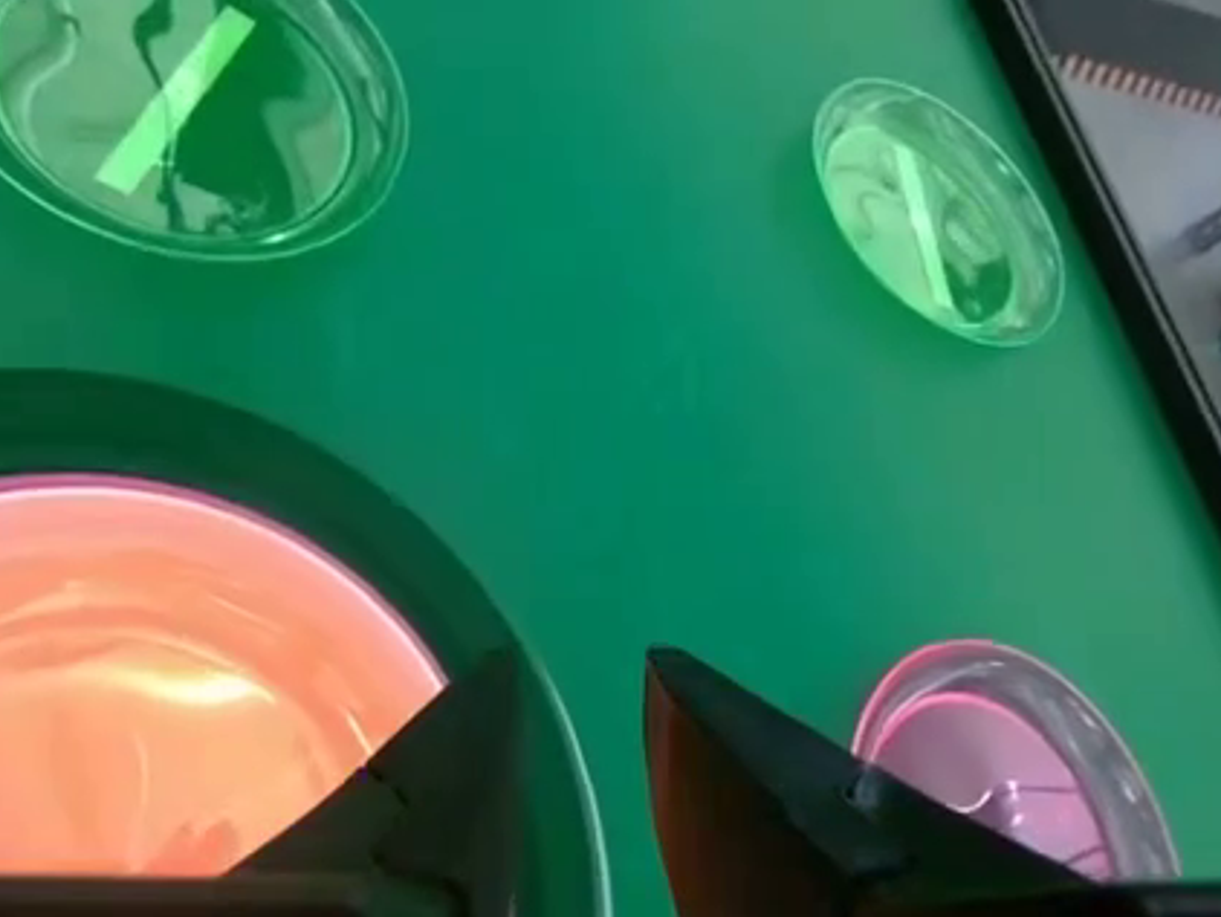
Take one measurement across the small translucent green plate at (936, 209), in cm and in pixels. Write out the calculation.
Real span ≈ 15.8 cm
Opposite edges: (826, 101), (1049, 324)
Span in pixels = sqrt((1049 - 826)^2 + (324 - 101)^2) = 315 px
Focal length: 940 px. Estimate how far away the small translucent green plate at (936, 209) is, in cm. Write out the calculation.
Depth = focal length * real span / span in pixels = 940 * 15.8 / 315 = 47.1 cm
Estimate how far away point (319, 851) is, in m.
0.061
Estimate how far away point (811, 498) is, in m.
0.366
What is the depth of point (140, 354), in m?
0.279
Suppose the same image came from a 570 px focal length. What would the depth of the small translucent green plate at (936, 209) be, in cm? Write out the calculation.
Depth = focal length * real span / span in pixels = 570 * 15.8 / 315 = 28.6 cm
